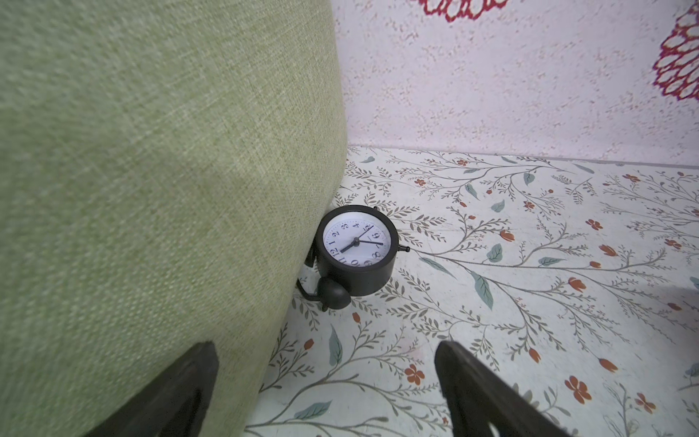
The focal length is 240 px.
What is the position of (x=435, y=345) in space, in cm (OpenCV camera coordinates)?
(9.1, 10.7, 21.6)

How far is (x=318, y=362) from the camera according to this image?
208 mm

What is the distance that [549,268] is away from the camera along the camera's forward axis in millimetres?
264

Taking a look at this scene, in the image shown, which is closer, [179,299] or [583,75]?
[179,299]

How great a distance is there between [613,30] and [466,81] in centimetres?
17.3

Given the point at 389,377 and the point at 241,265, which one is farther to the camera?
the point at 389,377

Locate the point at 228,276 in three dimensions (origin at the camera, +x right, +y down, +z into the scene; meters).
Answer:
(-0.051, 0.027, 0.119)

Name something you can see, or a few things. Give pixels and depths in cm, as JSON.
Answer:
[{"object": "green pillow", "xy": [151, 189], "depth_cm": 8.3}, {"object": "floral table", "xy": [530, 265], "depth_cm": 26.6}, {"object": "black alarm clock", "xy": [355, 246], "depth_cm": 25.8}]

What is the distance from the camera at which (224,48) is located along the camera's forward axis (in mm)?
105

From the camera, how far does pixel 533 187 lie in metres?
0.348

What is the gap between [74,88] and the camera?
6.3cm

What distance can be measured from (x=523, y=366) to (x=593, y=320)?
9.1cm

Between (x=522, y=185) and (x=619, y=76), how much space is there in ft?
0.651

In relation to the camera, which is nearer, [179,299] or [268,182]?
[179,299]

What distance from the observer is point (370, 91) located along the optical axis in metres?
0.415

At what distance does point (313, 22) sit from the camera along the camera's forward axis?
0.187m

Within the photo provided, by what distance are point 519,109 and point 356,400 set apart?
18.10 inches

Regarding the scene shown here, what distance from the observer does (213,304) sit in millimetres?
114
